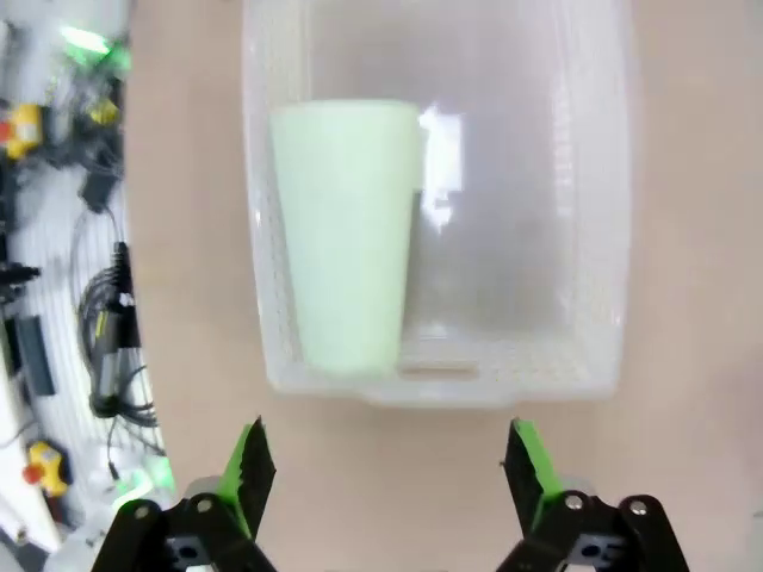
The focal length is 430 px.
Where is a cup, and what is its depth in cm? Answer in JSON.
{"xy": [348, 228], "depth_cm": 21.7}
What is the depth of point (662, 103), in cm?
25.2
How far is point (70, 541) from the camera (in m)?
0.415
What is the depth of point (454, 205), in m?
0.302
